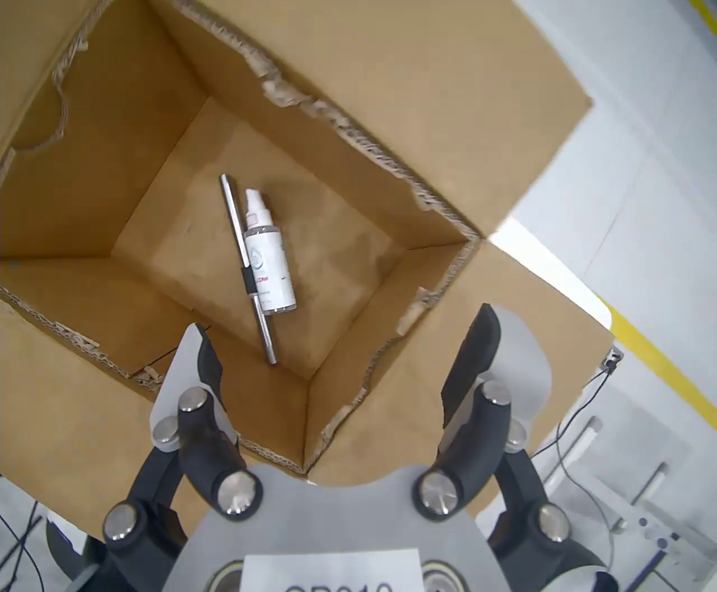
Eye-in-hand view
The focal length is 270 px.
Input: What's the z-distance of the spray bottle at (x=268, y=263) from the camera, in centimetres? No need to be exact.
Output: 30 centimetres.
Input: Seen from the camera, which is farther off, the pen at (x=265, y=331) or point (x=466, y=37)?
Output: The pen at (x=265, y=331).
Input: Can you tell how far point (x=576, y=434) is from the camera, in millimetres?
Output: 1177 millimetres.
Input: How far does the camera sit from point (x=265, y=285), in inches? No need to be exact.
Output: 12 inches.
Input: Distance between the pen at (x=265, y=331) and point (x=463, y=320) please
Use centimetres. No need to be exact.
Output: 23 centimetres.
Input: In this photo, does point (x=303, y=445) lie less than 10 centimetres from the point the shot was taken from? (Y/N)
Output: N.
